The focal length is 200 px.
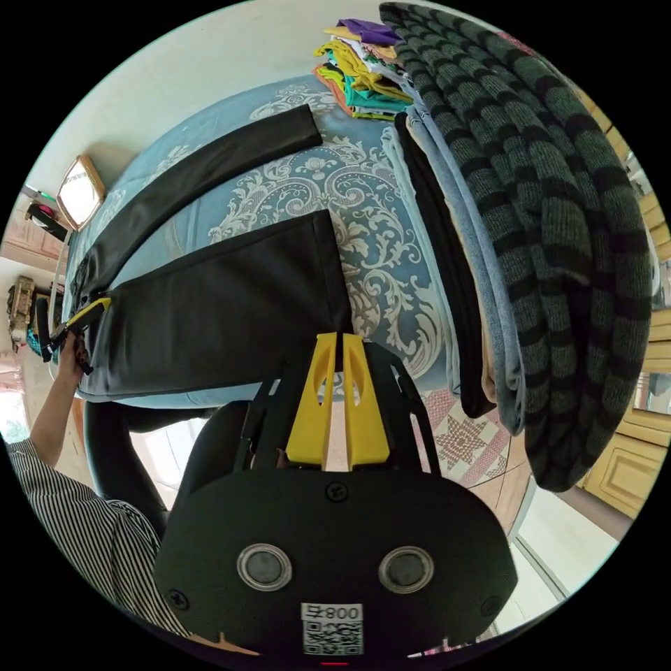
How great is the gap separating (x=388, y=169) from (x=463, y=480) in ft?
3.620

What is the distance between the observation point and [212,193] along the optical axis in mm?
217

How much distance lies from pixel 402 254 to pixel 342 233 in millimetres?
70

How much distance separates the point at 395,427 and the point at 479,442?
0.928m

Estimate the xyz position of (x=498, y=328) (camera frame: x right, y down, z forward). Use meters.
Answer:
(0.102, -0.009, 0.100)

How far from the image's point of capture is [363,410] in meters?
0.074

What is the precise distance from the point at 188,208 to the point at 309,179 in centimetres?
21.0

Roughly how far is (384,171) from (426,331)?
0.219m

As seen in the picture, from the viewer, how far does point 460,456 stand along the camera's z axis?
0.658 m

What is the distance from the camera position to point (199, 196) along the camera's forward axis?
0.719 ft

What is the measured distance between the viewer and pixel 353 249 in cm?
19.6

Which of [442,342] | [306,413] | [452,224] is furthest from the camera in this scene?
[442,342]

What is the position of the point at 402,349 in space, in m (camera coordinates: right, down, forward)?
(0.063, 0.007, 0.185)

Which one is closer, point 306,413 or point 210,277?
point 306,413

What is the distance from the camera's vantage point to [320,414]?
7.2cm

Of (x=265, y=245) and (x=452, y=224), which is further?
(x=265, y=245)

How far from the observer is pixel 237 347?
193 mm

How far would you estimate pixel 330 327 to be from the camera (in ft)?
0.596

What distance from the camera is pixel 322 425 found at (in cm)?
6.8

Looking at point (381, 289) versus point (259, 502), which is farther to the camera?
point (381, 289)

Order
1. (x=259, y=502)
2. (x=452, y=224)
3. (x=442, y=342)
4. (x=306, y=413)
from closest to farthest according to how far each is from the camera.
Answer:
(x=259, y=502) < (x=306, y=413) < (x=452, y=224) < (x=442, y=342)

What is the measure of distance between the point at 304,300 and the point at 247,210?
0.525ft

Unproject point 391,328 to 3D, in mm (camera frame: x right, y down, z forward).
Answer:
(52, -13, 188)
